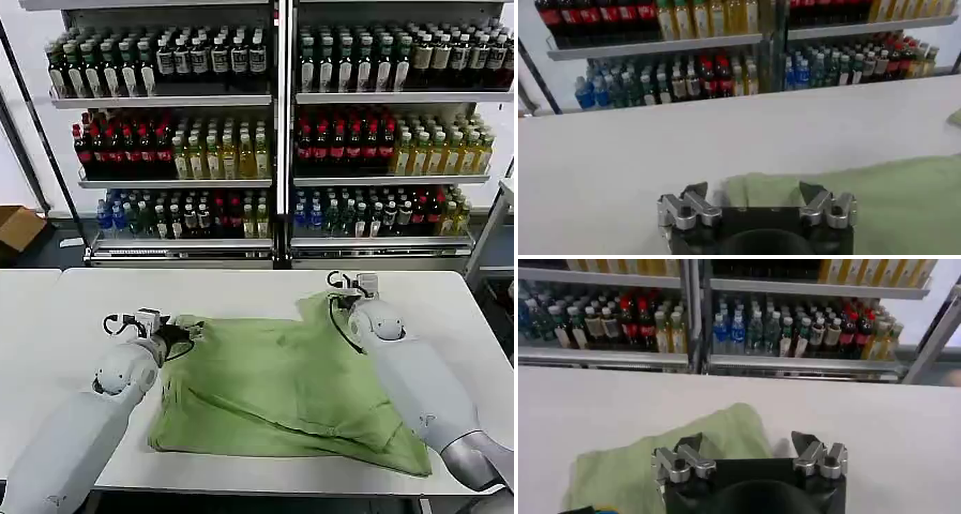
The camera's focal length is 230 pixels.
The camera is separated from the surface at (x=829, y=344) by 1.06 m.
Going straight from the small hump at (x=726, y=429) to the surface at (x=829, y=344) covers 0.96 m.
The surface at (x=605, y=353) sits 1.00 m from the camera.
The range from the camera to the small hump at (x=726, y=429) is 0.23 m.
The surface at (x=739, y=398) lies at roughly 0.27 m from the camera.
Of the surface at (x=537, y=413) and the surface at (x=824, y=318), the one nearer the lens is the surface at (x=537, y=413).
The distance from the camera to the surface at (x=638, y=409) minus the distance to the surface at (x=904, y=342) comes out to -1.39 m.
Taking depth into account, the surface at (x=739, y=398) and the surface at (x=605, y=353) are 0.96 m apart.
